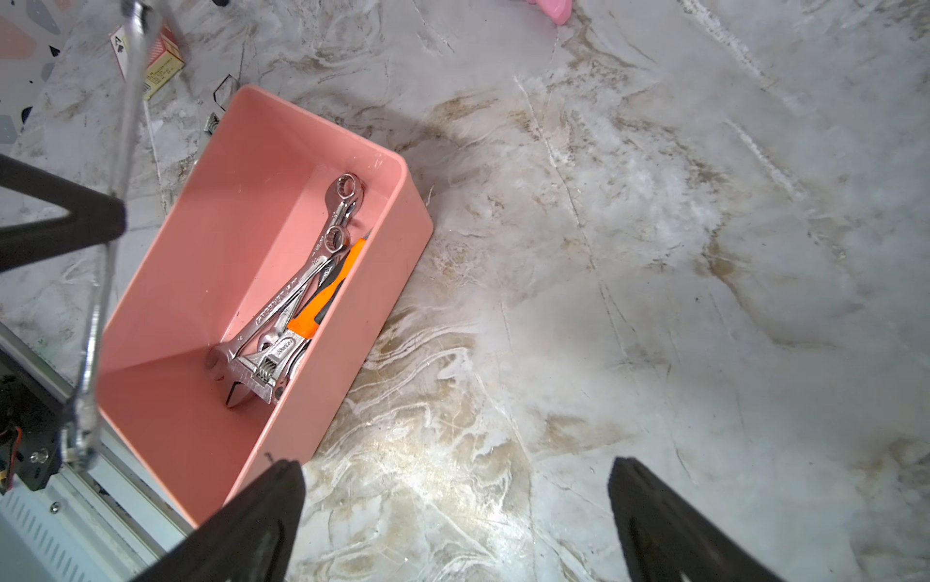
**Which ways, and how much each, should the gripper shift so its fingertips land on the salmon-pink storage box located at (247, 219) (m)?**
Left 0.180 metres / up 0.014 metres / forward 0.206 metres

